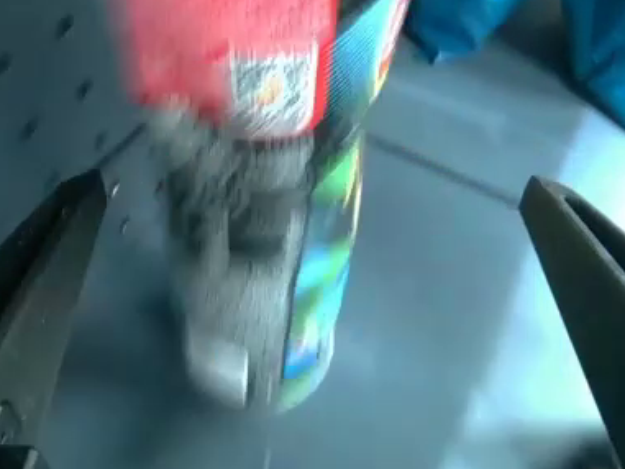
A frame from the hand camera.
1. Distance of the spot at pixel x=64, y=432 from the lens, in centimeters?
18.6 centimeters.
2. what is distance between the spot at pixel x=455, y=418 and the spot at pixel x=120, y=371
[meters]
Around 0.130 meters.
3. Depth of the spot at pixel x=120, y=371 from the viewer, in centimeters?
About 20.2 centimeters.
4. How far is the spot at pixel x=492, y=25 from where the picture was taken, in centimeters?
Depth: 36.0 centimeters.
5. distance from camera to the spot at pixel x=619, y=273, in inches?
3.8 inches or so.
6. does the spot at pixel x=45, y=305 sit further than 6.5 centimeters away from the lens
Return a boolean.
true
